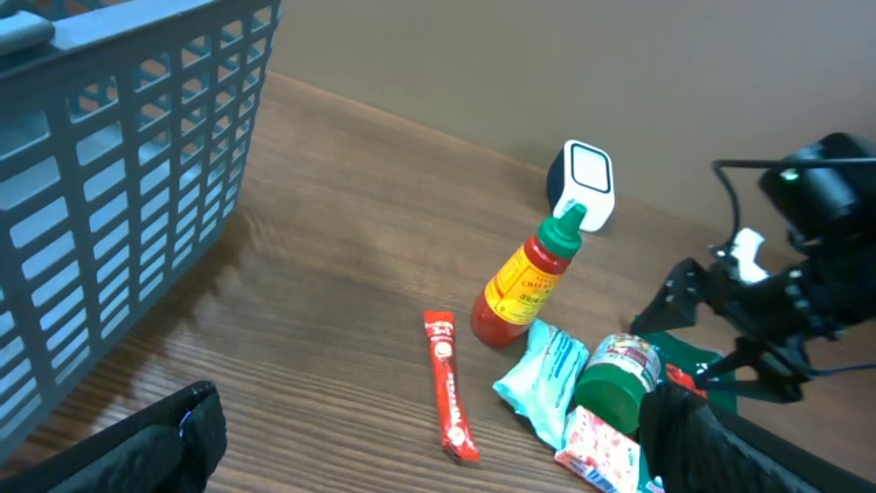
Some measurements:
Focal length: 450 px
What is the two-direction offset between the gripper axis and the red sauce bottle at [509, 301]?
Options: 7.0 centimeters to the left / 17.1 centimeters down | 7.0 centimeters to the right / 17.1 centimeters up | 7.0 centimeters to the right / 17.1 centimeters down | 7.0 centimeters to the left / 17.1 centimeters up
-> 7.0 centimeters to the right / 17.1 centimeters down
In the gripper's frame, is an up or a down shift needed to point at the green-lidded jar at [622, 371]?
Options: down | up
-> down
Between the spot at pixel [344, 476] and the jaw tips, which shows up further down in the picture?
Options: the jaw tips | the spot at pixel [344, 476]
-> the spot at pixel [344, 476]
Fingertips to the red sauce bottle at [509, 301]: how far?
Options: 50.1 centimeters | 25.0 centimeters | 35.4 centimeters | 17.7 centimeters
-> 35.4 centimeters
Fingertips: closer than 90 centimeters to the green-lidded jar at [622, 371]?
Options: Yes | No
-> Yes
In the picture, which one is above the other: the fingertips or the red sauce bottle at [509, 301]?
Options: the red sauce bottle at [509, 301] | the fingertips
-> the red sauce bottle at [509, 301]
